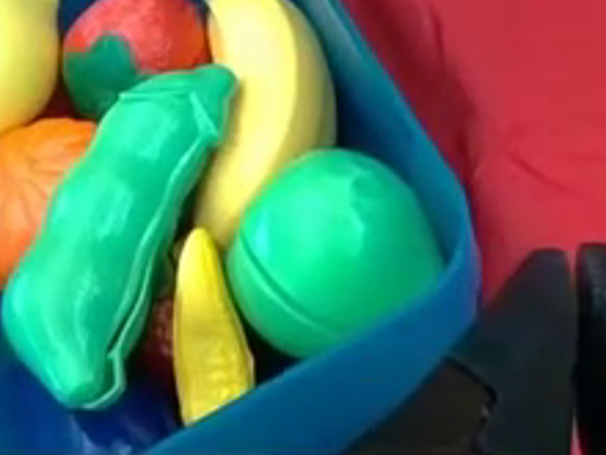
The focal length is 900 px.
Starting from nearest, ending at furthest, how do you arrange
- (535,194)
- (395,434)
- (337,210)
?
(395,434)
(337,210)
(535,194)

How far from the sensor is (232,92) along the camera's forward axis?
0.244 m

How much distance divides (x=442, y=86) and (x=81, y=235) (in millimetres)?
114

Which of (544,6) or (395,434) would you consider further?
(544,6)

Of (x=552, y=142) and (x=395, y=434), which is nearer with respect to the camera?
(x=395, y=434)

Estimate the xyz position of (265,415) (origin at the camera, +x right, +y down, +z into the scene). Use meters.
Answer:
(-0.006, 0.035, 0.175)

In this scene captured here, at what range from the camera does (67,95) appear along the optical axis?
275 mm

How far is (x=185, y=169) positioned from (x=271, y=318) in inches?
1.83

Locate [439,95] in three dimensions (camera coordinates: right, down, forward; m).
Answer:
(0.042, -0.040, 0.267)

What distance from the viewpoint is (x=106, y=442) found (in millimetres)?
217

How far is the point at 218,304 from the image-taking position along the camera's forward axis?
0.214 meters

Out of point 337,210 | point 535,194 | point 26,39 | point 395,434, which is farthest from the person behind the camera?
point 26,39

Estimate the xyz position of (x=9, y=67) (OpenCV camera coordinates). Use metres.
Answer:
(-0.079, -0.045, 0.261)

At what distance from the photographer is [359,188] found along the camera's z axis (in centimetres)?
20.5

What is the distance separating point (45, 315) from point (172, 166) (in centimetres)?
4.5

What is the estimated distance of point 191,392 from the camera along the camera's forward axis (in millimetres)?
217

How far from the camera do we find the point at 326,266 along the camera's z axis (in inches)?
7.89

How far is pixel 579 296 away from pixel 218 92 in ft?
0.540

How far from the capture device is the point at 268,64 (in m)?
0.250

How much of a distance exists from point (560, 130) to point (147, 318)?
12.2cm

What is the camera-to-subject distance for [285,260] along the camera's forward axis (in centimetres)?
20.4

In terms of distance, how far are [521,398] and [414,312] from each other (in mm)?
103

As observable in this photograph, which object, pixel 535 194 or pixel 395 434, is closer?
pixel 395 434
